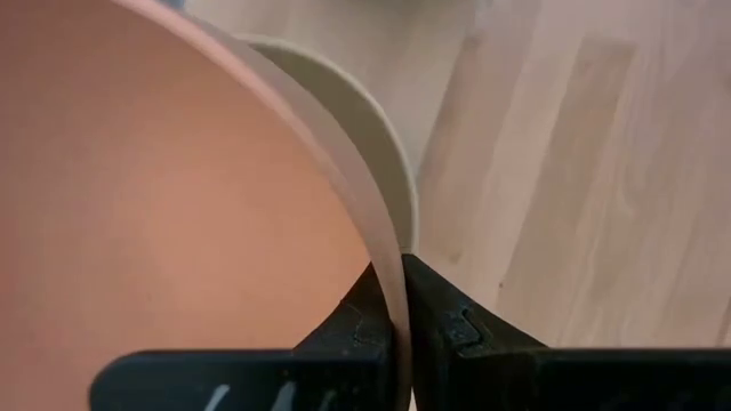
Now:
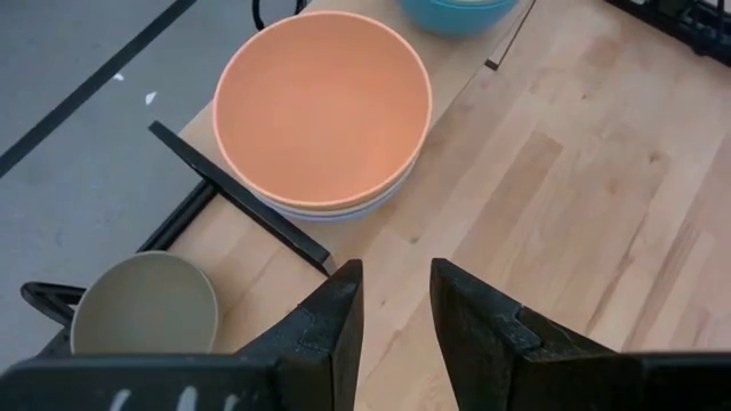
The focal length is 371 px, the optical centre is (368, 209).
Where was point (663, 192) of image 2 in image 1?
out of view
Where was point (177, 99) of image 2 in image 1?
hidden
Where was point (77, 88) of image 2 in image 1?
hidden
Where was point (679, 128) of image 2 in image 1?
out of view
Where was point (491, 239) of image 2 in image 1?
[559, 221]
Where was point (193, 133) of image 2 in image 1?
hidden
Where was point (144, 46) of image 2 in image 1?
hidden
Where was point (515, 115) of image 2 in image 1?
[550, 24]
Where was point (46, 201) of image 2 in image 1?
hidden
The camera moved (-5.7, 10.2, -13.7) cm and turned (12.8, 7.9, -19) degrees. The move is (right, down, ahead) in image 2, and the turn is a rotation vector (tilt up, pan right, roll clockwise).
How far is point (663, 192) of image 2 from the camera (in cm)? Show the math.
Match in image 1: out of view, so can't triangulate
Estimated depth ≈ 52.1 cm
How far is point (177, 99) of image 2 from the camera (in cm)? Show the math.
Match in image 1: hidden, so can't triangulate
Estimated depth ≈ 148.0 cm
